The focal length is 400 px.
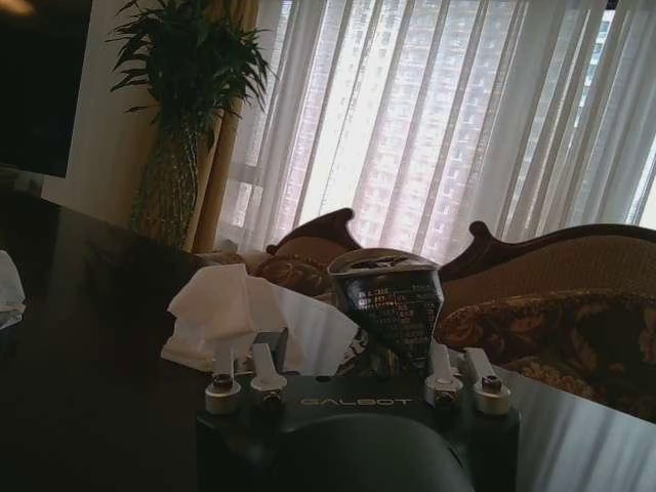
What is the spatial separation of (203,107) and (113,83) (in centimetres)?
86.2

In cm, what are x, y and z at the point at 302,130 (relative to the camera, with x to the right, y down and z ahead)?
(-12.8, -73.7, 249.7)

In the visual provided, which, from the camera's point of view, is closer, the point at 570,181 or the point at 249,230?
the point at 570,181

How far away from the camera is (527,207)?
6.598 ft

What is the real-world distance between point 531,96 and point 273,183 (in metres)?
1.529

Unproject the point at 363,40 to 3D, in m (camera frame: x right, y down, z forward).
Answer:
(0.233, -1.222, 2.333)

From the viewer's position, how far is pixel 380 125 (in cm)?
229.7

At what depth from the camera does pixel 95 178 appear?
250.6 centimetres

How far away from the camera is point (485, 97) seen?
2078 mm

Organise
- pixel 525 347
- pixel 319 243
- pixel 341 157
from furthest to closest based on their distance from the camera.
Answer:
1. pixel 341 157
2. pixel 319 243
3. pixel 525 347

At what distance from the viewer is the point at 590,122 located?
1.901 m

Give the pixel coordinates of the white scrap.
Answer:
(9,289)

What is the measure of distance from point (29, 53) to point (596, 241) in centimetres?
258.9

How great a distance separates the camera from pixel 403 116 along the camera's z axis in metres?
2.245

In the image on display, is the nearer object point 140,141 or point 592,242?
point 592,242

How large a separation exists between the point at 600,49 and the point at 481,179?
2.602 ft

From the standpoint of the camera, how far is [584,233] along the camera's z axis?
1382 mm

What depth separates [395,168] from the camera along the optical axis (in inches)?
89.26
